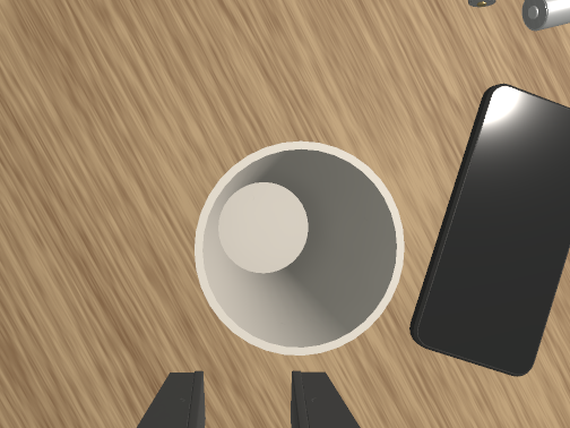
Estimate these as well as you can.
Relative to the gripper's fingertips, pixel column 411, row 394 is positioned 95 mm right, 151 mm down and 160 mm forward.
The side of the gripper that the phone at column 507, row 230 is on is the right.
Measured against the claw, the cup at column 299, row 248 lies right.
The lateral shift required before the jaws line up with pixel column 372, row 227 is 52 mm right.
